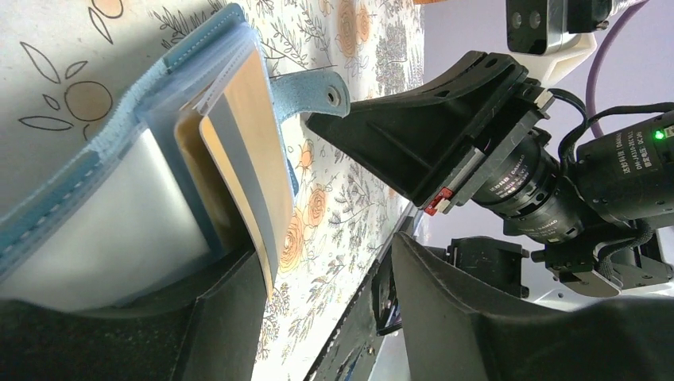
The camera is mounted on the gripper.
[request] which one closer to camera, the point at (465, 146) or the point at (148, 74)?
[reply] the point at (148, 74)
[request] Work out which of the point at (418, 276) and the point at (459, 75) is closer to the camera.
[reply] the point at (418, 276)
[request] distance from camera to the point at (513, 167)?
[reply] 21.5 cm
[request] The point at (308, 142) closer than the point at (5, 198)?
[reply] nope
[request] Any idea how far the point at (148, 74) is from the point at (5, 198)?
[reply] 4.6 cm
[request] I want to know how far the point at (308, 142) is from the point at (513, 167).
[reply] 13.1 cm
